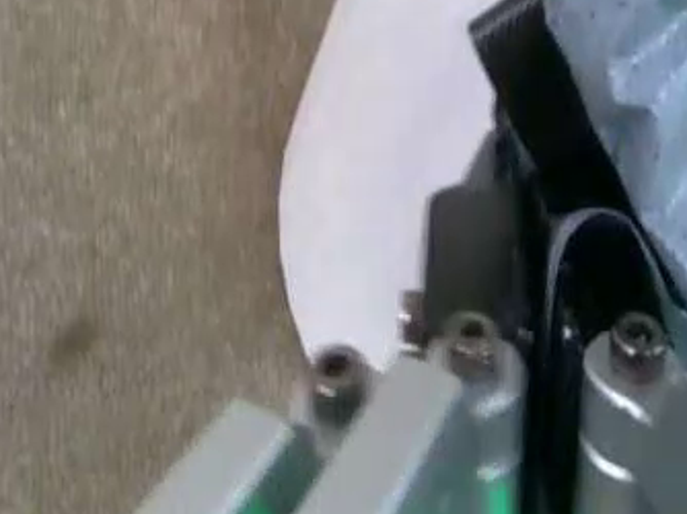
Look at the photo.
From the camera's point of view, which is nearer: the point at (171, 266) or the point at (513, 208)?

The point at (513, 208).

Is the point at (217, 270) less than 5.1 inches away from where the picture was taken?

No.

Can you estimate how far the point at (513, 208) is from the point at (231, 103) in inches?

Approx. 10.2 inches.

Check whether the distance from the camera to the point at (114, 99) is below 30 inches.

Yes.

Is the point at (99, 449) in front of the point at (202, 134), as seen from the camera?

Yes.

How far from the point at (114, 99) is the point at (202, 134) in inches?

Approx. 1.6 inches.

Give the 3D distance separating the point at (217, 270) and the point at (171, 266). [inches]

Approx. 0.8 inches.

